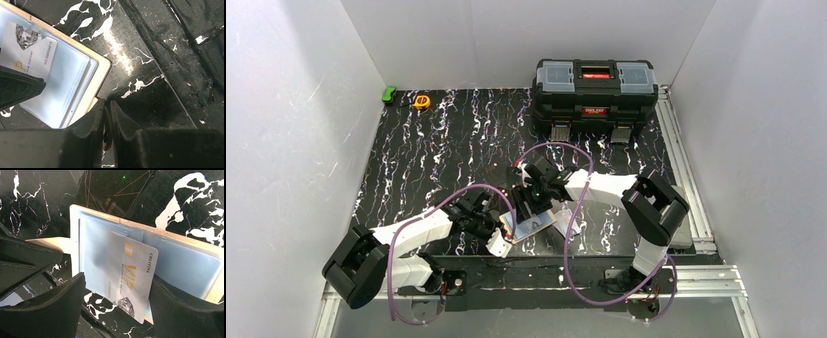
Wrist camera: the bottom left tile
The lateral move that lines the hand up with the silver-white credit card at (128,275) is 0.5 inches to the right.
